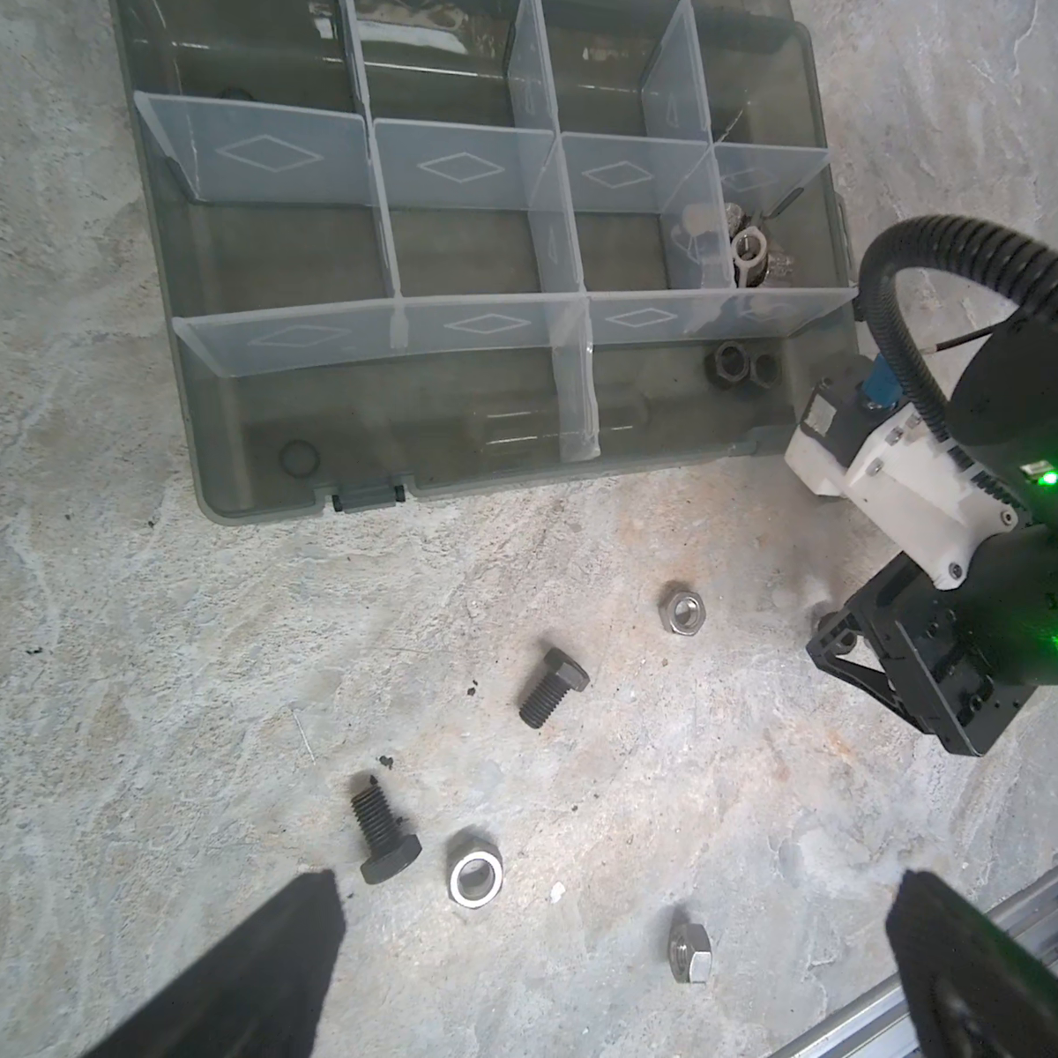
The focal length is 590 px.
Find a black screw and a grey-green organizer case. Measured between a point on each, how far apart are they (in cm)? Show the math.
Black screw: at (395, 846), depth ≈ 25.0 cm
Grey-green organizer case: at (443, 189), depth ≈ 26.7 cm
Difference across the image ≈ 27.0 cm
Depth difference = 26.7 - 25.0 = 1.7 cm
Total distance = √(difference across the image² + depth difference²) = √(27.0² + 1.7²) = 27.1 cm
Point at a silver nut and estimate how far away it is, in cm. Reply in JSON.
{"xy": [689, 942], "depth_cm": 29.5}
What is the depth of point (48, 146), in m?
0.23
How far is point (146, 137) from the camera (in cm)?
20.4
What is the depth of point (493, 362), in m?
0.29
